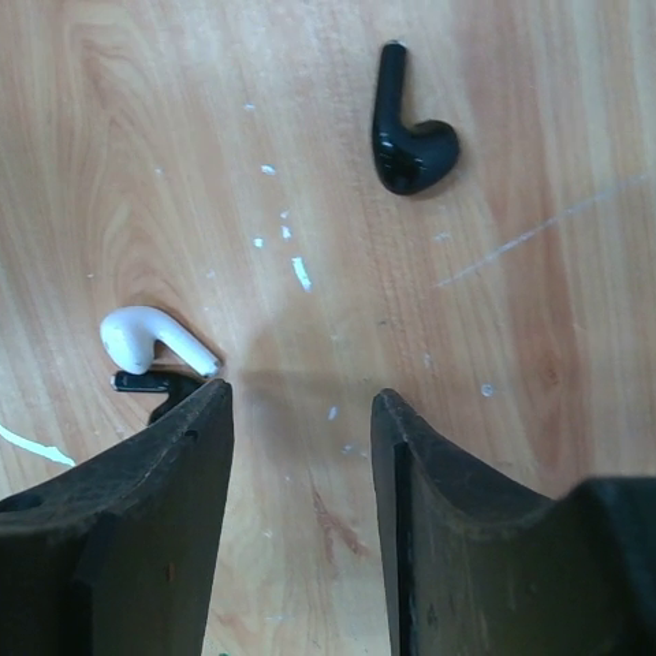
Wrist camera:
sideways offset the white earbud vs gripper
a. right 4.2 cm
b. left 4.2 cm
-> b.
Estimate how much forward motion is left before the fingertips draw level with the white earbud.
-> 1.5 cm.
